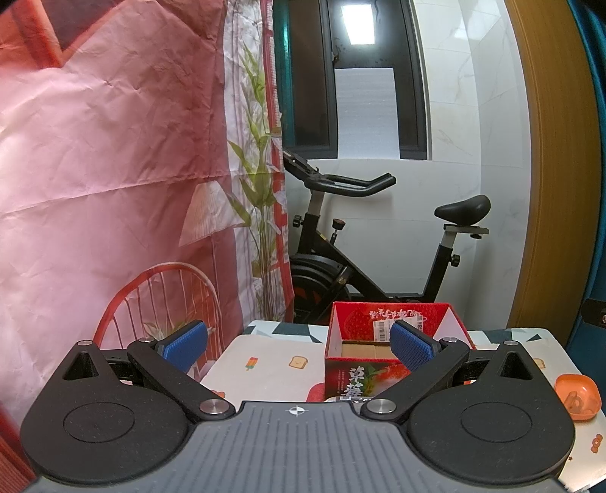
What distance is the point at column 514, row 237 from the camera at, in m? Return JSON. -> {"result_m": 0.81}
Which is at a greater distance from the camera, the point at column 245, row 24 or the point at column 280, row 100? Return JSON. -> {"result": "point at column 280, row 100"}
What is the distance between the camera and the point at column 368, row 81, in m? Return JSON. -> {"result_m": 1.28}
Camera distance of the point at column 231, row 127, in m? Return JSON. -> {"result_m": 0.65}
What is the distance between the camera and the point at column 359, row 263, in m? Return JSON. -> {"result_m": 1.42}
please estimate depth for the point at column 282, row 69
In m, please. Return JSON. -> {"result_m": 1.43}
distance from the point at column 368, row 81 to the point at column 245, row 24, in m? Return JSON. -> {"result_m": 0.86}
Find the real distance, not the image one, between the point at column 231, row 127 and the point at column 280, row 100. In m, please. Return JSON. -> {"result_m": 1.02}
